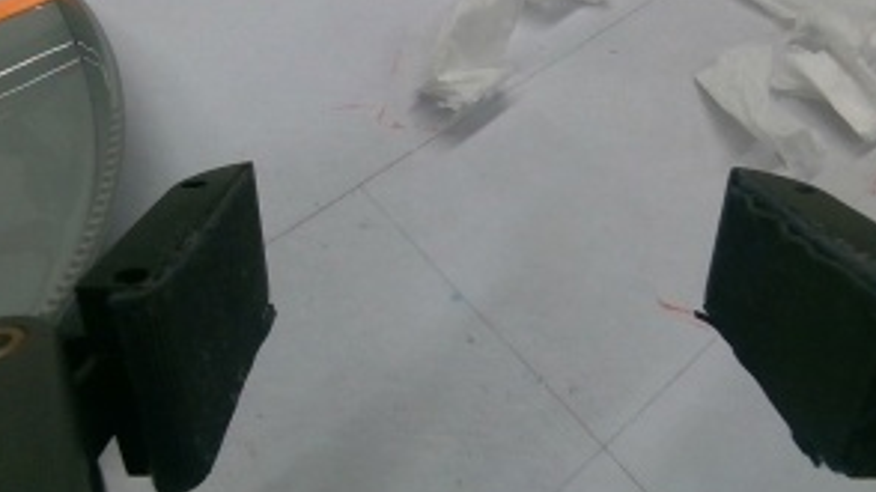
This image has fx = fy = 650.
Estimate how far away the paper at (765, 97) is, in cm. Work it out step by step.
True span ~ 4.3 cm
Edges: (723, 55), (822, 154)
Span in pixels = sqrt((822 - 723)**2 + (154 - 55)**2) = 140 px
Depth = focal length * true span / span in pixels = 650 * 4.3 / 140 = 20.0 cm
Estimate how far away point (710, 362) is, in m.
0.157
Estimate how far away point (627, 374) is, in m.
0.155
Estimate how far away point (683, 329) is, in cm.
16.1
